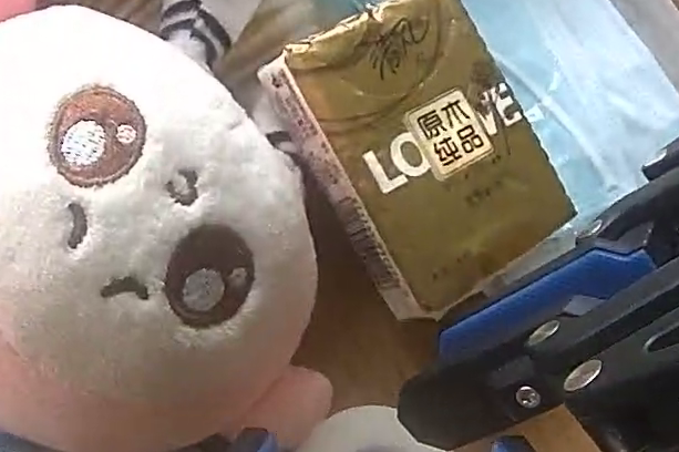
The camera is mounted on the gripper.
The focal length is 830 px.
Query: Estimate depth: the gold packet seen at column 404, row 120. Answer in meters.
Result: 0.194 meters.
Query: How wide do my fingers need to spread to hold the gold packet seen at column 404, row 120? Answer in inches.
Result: 2.1 inches.
